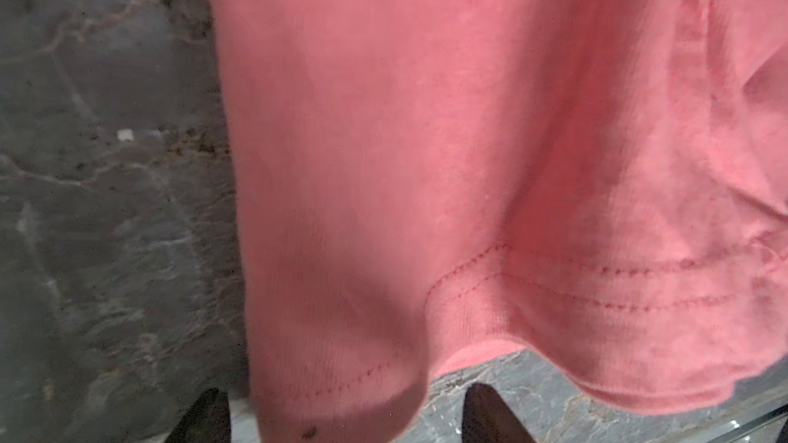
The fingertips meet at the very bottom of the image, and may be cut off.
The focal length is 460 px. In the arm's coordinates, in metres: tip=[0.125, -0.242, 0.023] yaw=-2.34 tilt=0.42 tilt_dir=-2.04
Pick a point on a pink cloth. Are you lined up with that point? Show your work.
Pink cloth: pixel (576, 1)
Spot straight below the gripper: (345, 425)
Gap right in the image ≈ 0.044 m
Gap up in the image ≈ 0.078 m
Image right, in the arm's axes = (cos(yaw), sin(yaw)) = (cos(-2.34), sin(-2.34)) = (-0.696, -0.718)
Image up, in the arm's axes = (-sin(yaw), cos(yaw)) = (0.718, -0.696)
Move = gap right × image right + gap up × image up = 0.044 × (-0.696, -0.718) + 0.078 × (0.718, -0.696) = (0.025, -0.086) m
Goal = tip + move = (0.125, -0.242) + (0.025, -0.086) = (0.150, -0.328) m
Distance to move = √(0.025² + (-0.086)²) = 0.090 m
Lined up (within 0.02 m)? 0.090 ≥ 0.02, so no
